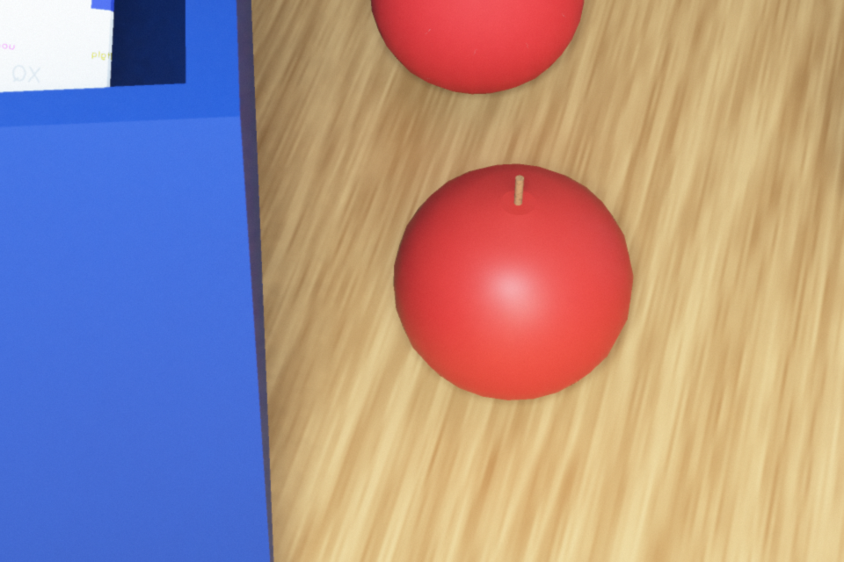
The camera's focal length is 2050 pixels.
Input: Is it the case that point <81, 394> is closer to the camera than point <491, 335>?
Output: Yes
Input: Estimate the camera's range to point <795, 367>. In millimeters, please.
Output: 667 mm
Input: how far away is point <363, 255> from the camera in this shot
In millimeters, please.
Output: 700 mm
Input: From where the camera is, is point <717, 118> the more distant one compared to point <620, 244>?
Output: Yes
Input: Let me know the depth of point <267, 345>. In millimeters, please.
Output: 671 mm
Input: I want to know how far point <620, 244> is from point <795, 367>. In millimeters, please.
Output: 82 mm
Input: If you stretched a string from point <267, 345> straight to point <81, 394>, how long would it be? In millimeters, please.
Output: 195 mm
